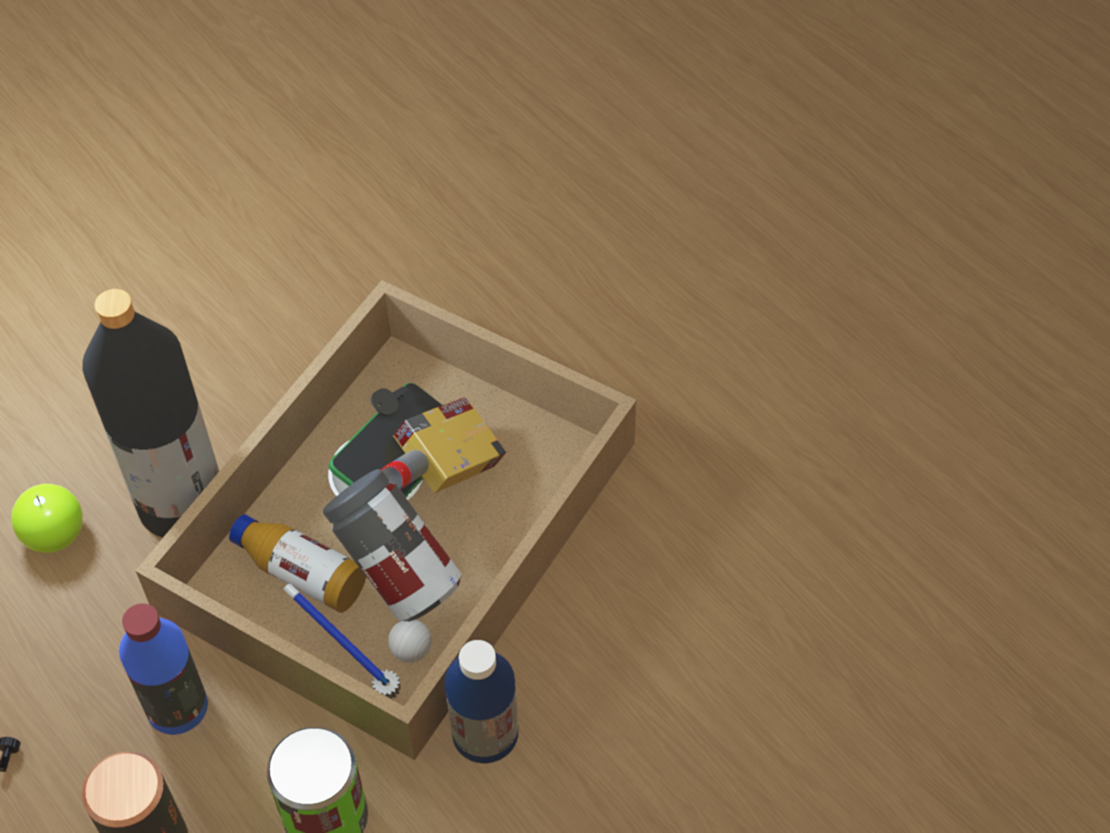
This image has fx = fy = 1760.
hey which is further back, the can @ (x=130, y=797) or the box @ (x=450, y=443)
Answer: the box
closer to camera: point (x=134, y=155) or point (x=450, y=646)?
Answer: point (x=450, y=646)
What's the camera depth reading for the battery @ (x=406, y=468)?
Answer: 1.65 m
camera to the pen @ (x=336, y=634) distance pls
Answer: 1.61 m
Please tell me the depth of point (x=344, y=453) as seen from the camera.
Answer: 1.67 m
Quick one: depth of point (x=173, y=695)?
Answer: 1.54 m
Need depth of point (x=613, y=442) from the camera.
Answer: 1.70 m
Point (x=288, y=807) vs point (x=239, y=82): is the first one nearer the camera?
Answer: yep
